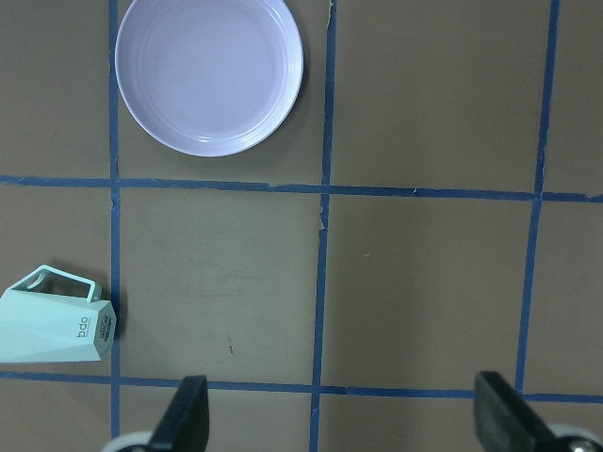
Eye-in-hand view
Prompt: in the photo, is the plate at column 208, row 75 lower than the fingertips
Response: no

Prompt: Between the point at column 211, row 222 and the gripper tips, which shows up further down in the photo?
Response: the gripper tips

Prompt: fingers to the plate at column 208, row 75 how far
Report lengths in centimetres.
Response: 41.3 centimetres

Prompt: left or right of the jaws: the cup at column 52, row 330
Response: left

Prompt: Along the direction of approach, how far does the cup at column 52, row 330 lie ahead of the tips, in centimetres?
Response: 28.2 centimetres

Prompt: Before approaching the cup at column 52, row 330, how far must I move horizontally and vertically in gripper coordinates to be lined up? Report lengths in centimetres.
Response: 27.5 centimetres to the left, 8.1 centimetres down

